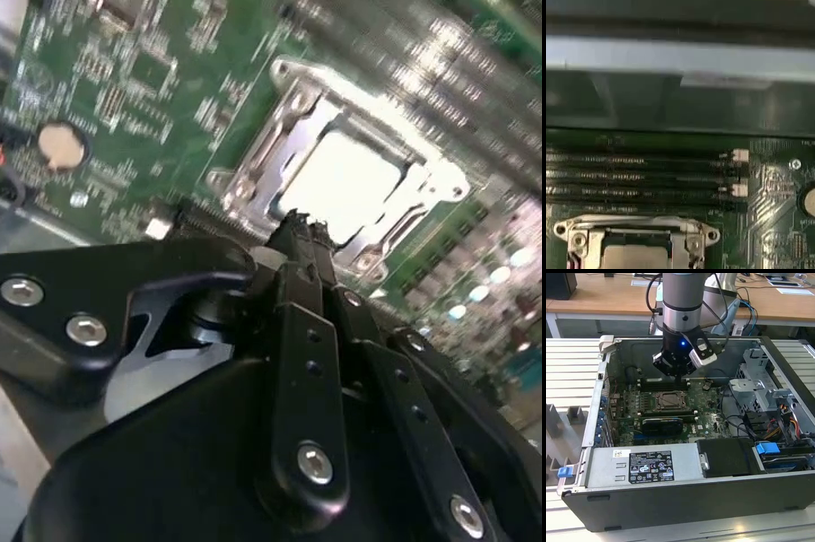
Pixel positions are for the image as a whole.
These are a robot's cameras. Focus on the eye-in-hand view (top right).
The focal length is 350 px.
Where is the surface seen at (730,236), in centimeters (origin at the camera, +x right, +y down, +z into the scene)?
(3.1, 6.4, 22.1)

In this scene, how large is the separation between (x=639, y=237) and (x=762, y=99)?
0.371ft

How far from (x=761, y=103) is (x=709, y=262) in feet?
0.369

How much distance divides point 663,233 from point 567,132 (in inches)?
3.40

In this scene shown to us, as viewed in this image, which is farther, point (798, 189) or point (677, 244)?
point (798, 189)

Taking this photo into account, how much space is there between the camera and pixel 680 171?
0.220m

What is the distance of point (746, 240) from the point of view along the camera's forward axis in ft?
0.726

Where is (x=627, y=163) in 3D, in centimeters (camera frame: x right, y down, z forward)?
(-3.3, 1.8, 21.7)

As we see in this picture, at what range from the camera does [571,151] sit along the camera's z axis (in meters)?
0.215

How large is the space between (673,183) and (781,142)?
75 mm

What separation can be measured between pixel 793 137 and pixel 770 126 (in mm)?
34

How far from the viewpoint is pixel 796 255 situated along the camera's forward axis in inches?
8.82

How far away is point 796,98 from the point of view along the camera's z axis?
0.486 ft

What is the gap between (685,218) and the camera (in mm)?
216

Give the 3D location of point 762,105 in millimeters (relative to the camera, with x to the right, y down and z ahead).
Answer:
(36, -12, 161)

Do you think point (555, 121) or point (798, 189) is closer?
point (555, 121)

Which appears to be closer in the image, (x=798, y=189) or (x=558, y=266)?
(x=558, y=266)

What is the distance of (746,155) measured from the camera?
0.210 m

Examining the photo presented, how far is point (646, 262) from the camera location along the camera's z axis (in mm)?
205

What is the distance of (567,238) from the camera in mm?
207

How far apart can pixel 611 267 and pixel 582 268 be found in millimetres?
18
